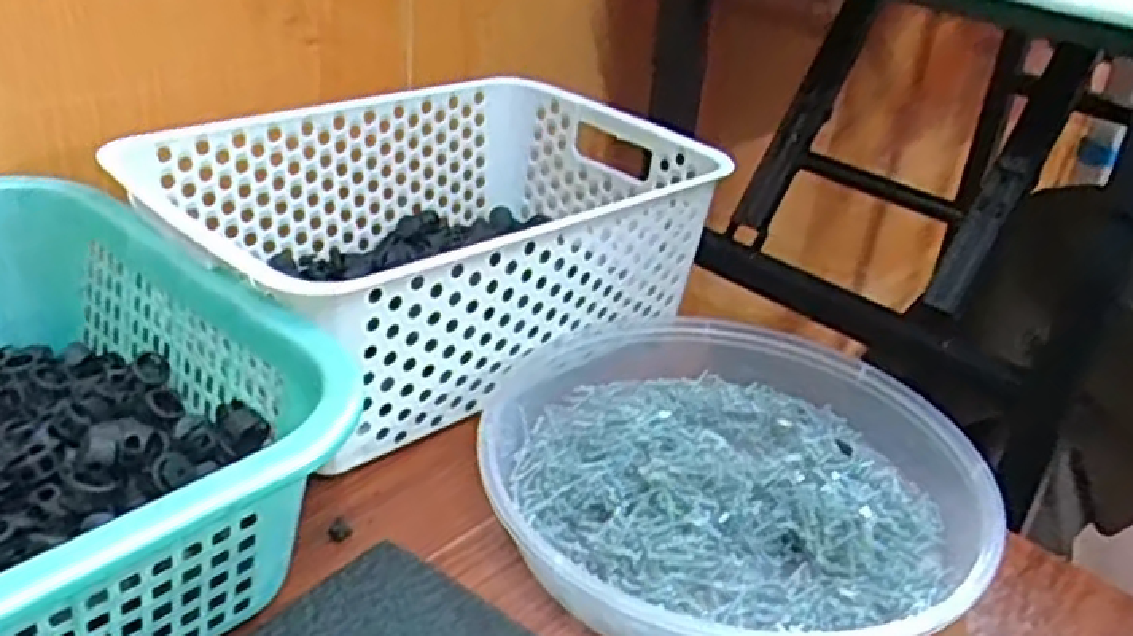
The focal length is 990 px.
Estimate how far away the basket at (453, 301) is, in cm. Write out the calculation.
Opposite edges: (97, 162), (734, 162)
True size ≈ 36.9 cm
Size in pixels = 734 - 97 = 637 px
Distance = focal length × true size / size in pixels = 990 × 36.9 / 637 = 57.3 cm
